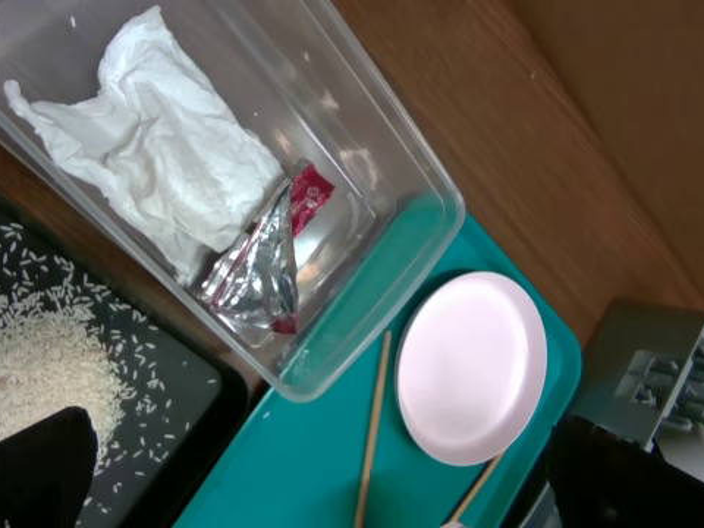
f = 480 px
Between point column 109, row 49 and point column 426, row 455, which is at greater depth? Point column 426, row 455.
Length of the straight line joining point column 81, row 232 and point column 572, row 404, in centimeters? 51.3 centimeters.
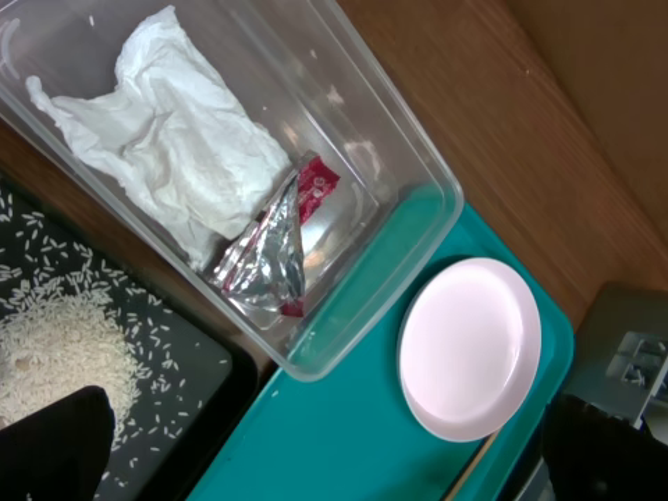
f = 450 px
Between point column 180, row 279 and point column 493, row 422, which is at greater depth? Point column 493, row 422.
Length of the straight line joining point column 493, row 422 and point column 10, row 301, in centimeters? 45.6 centimeters.
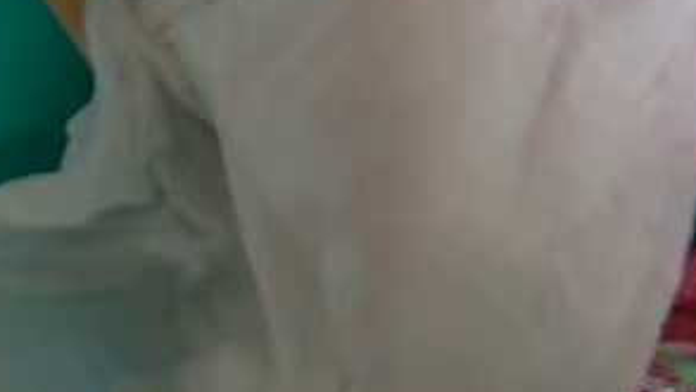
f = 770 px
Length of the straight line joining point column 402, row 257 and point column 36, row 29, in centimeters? 5.0 centimeters.
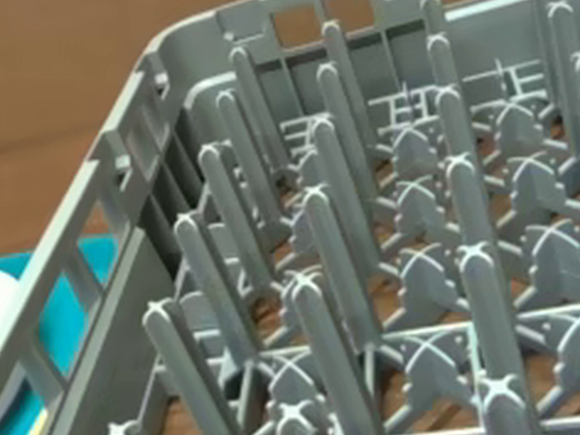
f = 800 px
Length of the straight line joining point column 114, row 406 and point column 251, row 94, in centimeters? 23.1 centimeters.
